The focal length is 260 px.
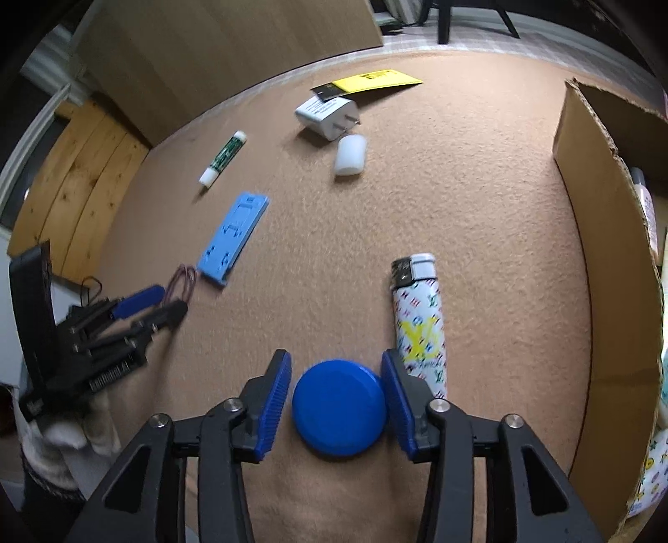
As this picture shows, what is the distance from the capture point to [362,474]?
11.3 cm

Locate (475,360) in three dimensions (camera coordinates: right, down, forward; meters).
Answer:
(0.069, 0.034, 0.110)

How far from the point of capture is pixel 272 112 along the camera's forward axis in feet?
0.80

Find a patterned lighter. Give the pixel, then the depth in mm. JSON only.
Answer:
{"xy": [418, 321], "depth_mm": 116}

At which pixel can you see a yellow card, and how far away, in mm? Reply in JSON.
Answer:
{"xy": [375, 80], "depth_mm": 182}

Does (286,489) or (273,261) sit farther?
(273,261)

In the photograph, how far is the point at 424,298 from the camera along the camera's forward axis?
118 millimetres

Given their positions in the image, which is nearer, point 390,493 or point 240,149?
point 390,493

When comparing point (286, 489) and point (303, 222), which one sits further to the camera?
point (303, 222)

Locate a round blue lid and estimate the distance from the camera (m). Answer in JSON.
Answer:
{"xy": [339, 409], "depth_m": 0.104}

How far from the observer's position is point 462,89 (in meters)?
0.15

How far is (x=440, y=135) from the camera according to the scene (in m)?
0.15

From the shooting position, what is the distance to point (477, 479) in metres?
0.09

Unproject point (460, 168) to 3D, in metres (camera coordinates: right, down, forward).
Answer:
(0.081, -0.078, 0.139)

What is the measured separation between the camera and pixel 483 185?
13.0 centimetres

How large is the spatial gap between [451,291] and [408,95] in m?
0.18

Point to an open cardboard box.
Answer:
(585, 233)

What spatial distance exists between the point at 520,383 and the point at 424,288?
70mm

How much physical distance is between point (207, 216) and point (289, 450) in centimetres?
21.7

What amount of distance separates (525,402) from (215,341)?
0.662ft

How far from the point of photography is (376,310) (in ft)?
0.45
